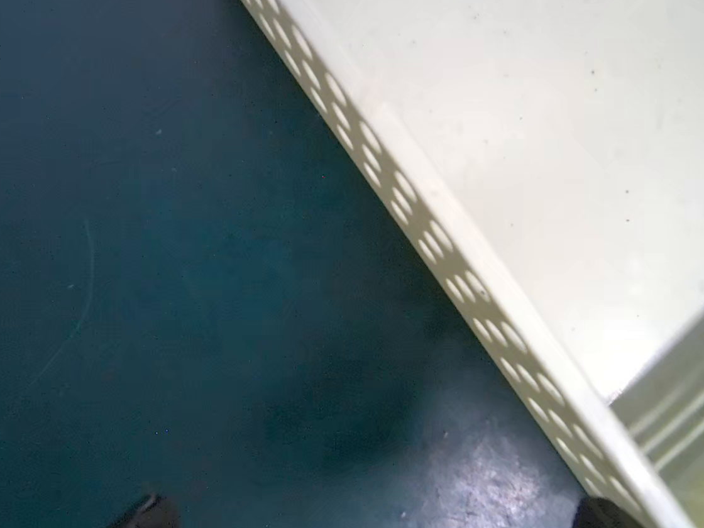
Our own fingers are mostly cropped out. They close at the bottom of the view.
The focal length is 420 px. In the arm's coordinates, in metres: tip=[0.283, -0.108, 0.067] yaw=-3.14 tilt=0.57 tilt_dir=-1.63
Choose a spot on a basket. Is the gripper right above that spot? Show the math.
Basket: at (657, 123)
Going straight down, the gripper lands at: (370, 449)
Offset right in the picture ≈ 0.108 m
Offset up in the picture ≈ 0.113 m
Picture right, in the arm's axes = (cos(yaw), sin(yaw)) = (cos(-3.14), sin(-3.14)) = (-1.000, -0.002)
Picture up, in the arm's axes = (-sin(yaw), cos(yaw)) = (0.002, -1.000)
Move = offset right * picture right + offset up * picture up = 0.108 * (-1.000, -0.002) + 0.113 * (0.002, -1.000) = (-0.108, -0.113) m
Target = tip + move = (0.283, -0.108) + (-0.108, -0.113) = (0.175, -0.221) m
Length of the move = sqrt((-0.108)^2 + (-0.113)^2) = 0.156 m
Lined up (within 0.02 m)? 0.156 >= 0.02, so no
